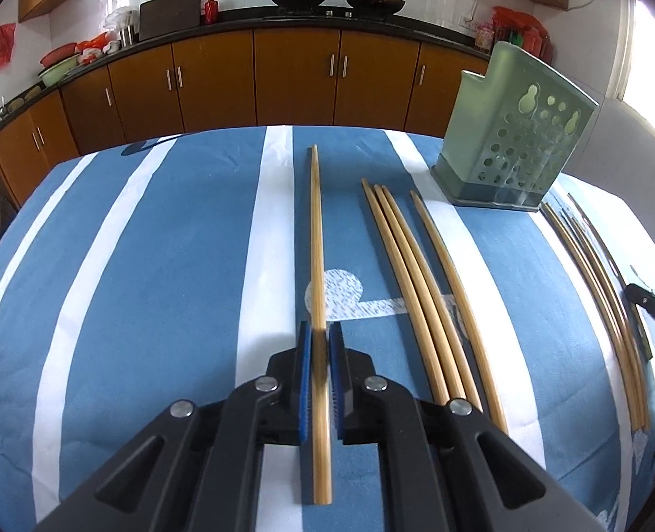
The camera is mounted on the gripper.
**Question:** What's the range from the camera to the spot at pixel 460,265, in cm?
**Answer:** Approx. 17.5 centimetres.

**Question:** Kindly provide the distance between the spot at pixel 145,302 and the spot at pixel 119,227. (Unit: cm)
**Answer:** Approx. 8.5 centimetres.

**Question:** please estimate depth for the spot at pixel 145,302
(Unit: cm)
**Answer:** Approx. 13.5 centimetres.

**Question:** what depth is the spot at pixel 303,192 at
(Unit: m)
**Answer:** Approx. 0.208 metres.

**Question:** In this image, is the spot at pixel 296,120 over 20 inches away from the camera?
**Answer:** Yes.

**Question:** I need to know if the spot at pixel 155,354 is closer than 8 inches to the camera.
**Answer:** Yes.

